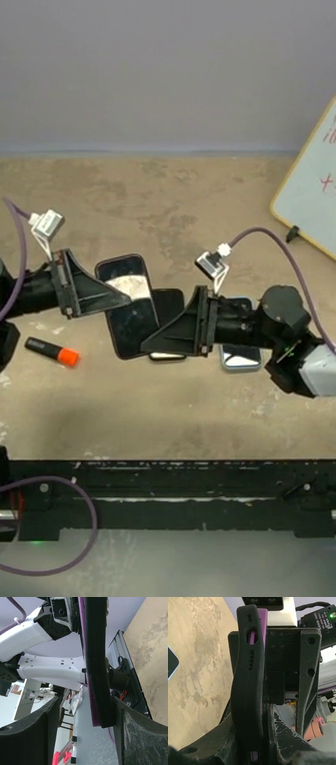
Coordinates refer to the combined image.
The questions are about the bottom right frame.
Operator: What distance separates point (241, 687) from the camera? Answer in mm. Tell me briefly.
Robot: Close to 85 mm.
Operator: Tell me the distance between the camera and point (182, 729). Answer in mm. Tell me briefly.
Robot: 402 mm from the camera.
Operator: How far apart are point (168, 743) and the black case at (248, 676) in real space, point to point? Answer in mm. Tell me briefly.
Robot: 329 mm or so.
Operator: Work out whether the purple phone at (262, 617) or point (233, 708) is the more distant one. Tell me briefly.
Robot: the purple phone at (262, 617)
Operator: How far back from the lens is the black case at (248, 676)? Answer in mm. Answer in a sentence.
Robot: The black case at (248, 676) sits about 87 mm away.
Operator: Please give distance of point (241, 687) from the purple phone at (262, 617). Answer in mm. Tell me briefly.
Robot: Somewhere around 41 mm.
Operator: depth from camera for point (182, 669)
Answer in mm. Answer in a sentence.
Robot: It's about 448 mm away.
